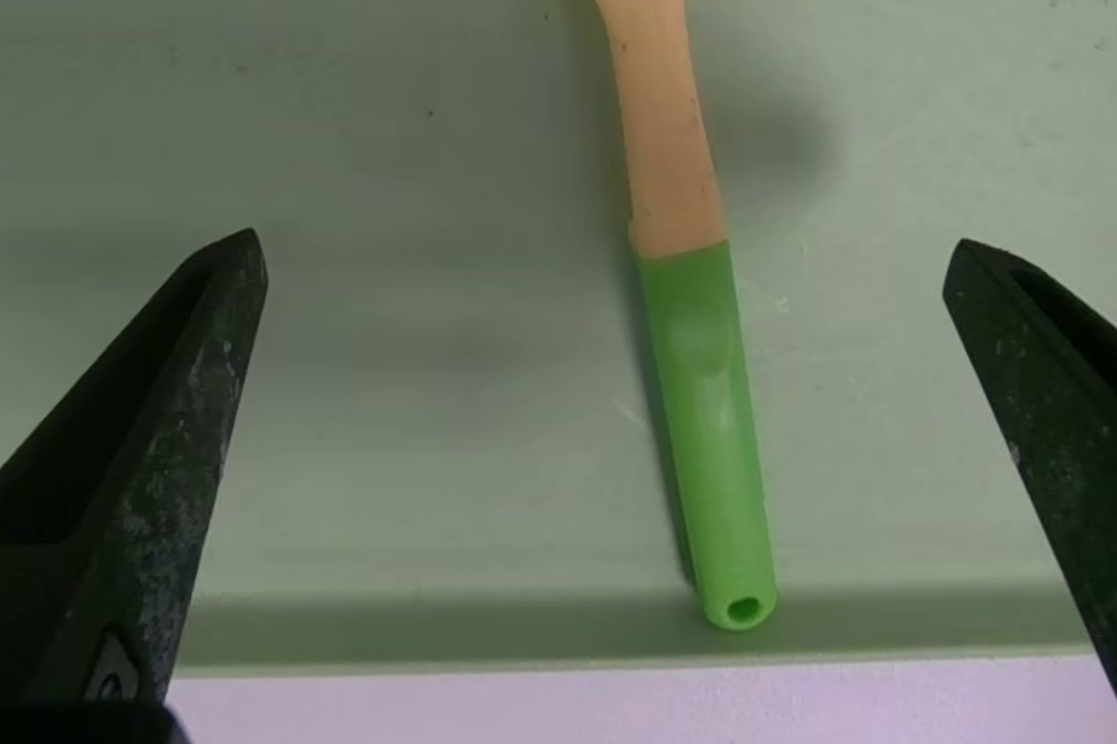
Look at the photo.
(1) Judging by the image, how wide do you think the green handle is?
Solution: about 0.6 inches
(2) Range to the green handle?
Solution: about 5.9 inches
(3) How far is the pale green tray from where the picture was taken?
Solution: about 5.3 inches
